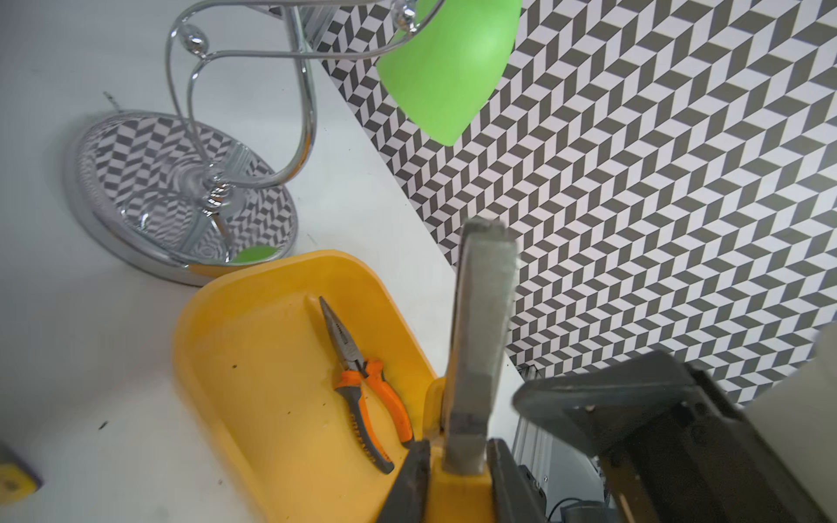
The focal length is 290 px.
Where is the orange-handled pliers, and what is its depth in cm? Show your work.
Pixel: (358, 369)
Endpoints: (338, 392), (382, 371)
Span in pixels = sqrt((382 - 338)^2 + (392 - 371)^2) = 49 px
Physical span: about 4.5 cm
Distance from the camera = focal length * physical span / span in pixels = 290 * 4.5 / 49 = 26.6 cm
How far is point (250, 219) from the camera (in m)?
0.26
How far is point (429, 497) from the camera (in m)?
0.06
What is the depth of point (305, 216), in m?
0.34
